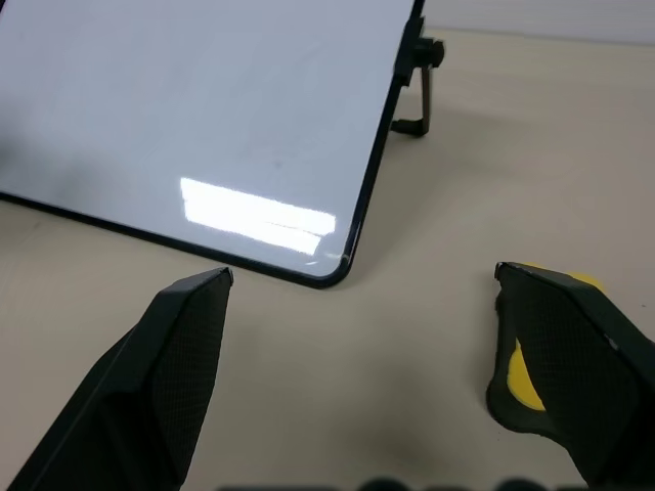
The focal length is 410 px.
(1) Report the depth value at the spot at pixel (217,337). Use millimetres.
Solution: ~92 mm.
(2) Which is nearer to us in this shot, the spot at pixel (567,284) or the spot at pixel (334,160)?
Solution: The spot at pixel (567,284).
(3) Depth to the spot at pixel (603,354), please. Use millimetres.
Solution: ~65 mm.
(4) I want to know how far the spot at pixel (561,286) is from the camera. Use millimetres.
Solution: ~77 mm.
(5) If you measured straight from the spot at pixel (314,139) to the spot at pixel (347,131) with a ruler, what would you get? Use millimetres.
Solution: ~17 mm.
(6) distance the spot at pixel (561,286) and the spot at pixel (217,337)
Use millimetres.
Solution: ~73 mm.
